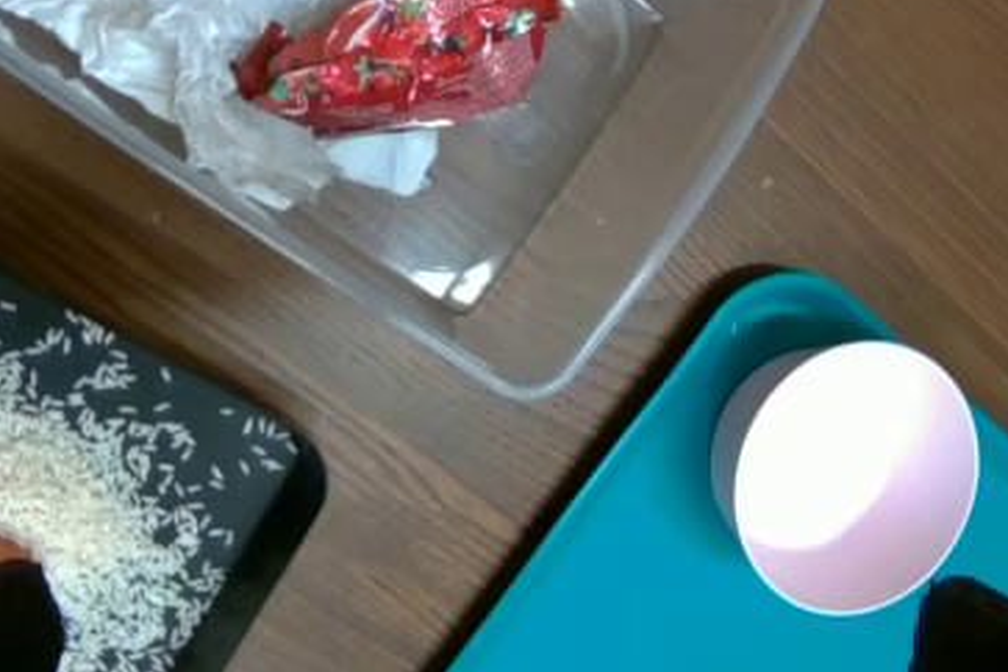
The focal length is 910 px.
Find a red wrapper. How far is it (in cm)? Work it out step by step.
Pixel: (426, 54)
Edge pixels: (266, 108), (556, 5)
Size in pixels = √((556 - 266)² + (108 - 5)²) = 308 px
True size ≈ 11.1 cm
Distance = focal length × true size / size in pixels = 910 × 11.1 / 308 = 32.8 cm
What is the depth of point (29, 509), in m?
0.34
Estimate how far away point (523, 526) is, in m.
0.40
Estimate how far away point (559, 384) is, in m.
0.29
